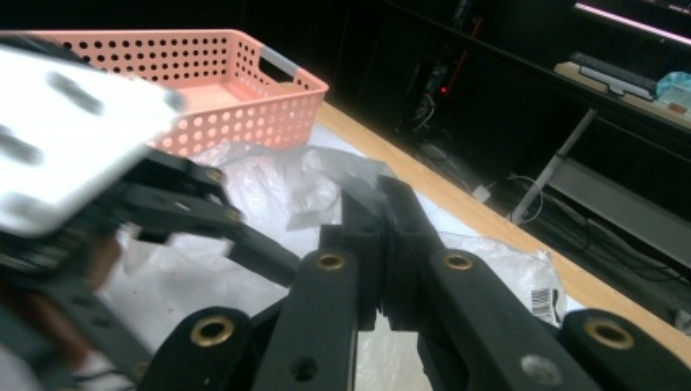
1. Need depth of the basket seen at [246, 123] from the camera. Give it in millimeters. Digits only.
376
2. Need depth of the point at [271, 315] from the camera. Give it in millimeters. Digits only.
66
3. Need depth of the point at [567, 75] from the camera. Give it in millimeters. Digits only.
1008
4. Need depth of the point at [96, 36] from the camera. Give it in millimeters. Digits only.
405
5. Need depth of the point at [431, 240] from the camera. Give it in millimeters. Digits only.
80
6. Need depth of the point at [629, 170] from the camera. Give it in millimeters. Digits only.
1386
